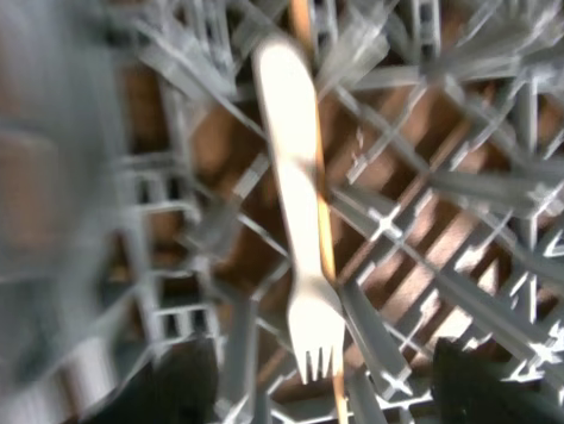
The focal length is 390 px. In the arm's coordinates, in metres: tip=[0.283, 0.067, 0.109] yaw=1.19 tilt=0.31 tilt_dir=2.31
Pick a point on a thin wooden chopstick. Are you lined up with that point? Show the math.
Thin wooden chopstick: pixel (325, 256)
Where the gripper would land: (296, 262)
Error right in the picture ≈ 0.014 m
Error up in the picture ≈ 0.001 m
Picture right, in the arm's axes = (cos(yaw), sin(yaw)) = (cos(1.19), sin(1.19)) = (0.372, 0.928)
Picture up, in the arm's axes = (-sin(yaw), cos(yaw)) = (-0.928, 0.372)
Move = error right × picture right + error up × picture up = 0.014 × (0.372, 0.928) + 0.001 × (-0.928, 0.372) = (0.004, 0.013) m
Target = tip + move = (0.283, 0.067) + (0.004, 0.013) = (0.287, 0.080) m
Length of the move = √(0.004² + 0.013²) = 0.014 m
Lined up (within 0.02 m)? 0.014 < 0.02, so yes
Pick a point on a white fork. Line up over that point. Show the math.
White fork: pixel (298, 189)
Where the gripper would land: (296, 262)
Error right in the picture ≈ 0.001 m
Error up in the picture ≈ 0.034 m
Picture right, in the arm's axes = (cos(yaw), sin(yaw)) = (cos(1.19), sin(1.19)) = (0.372, 0.928)
Picture up, in the arm's axes = (-sin(yaw), cos(yaw)) = (-0.928, 0.372)
Move = error right × picture right + error up × picture up = 0.001 × (0.372, 0.928) + 0.034 × (-0.928, 0.372) = (-0.031, 0.014) m
Target = tip + move = (0.283, 0.067) + (-0.031, 0.014) = (0.252, 0.081) m
Length of the move = √((-0.031)² + 0.014²) = 0.034 m
Lined up before the move (within 0.02 m)? 0.034 ≥ 0.02, so no
